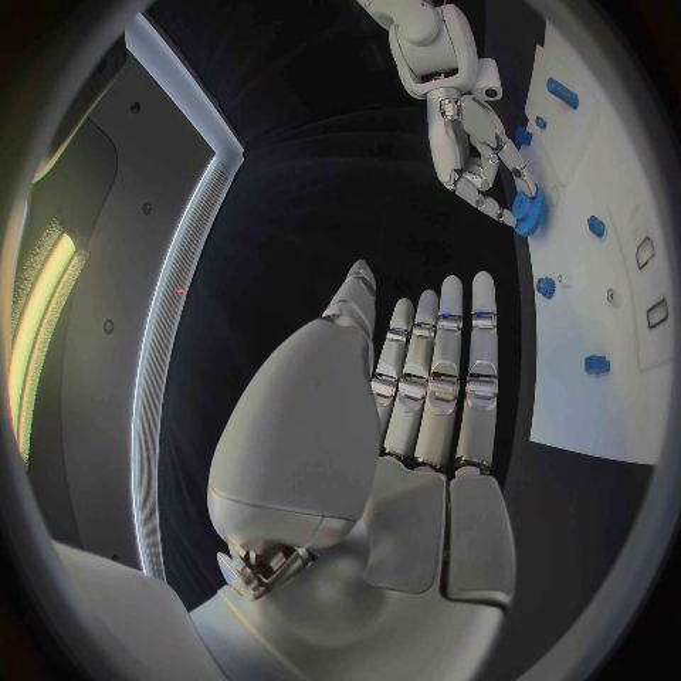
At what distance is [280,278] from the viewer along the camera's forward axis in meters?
0.755

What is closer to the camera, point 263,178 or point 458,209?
point 458,209

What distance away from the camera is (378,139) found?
0.757 metres

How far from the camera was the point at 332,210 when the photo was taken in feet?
2.424

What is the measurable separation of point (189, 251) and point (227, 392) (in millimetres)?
919

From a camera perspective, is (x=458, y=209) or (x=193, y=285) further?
(x=193, y=285)

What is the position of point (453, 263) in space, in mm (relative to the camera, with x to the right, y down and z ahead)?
(352, -199, 549)

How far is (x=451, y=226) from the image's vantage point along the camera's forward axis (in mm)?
572

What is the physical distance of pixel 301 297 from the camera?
27.53 inches

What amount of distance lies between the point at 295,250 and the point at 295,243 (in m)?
0.031

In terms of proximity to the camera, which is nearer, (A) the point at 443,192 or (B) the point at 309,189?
(A) the point at 443,192

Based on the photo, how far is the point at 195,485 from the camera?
722mm

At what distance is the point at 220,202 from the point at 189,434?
4.293 feet

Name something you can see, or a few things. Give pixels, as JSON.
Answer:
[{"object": "gear", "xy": [527, 213]}]

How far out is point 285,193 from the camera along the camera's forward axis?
87.2 cm

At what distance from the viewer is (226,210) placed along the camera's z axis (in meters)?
1.070

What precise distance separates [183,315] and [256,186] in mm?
802

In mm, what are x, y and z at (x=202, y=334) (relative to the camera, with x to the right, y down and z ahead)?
(-759, -28, 883)
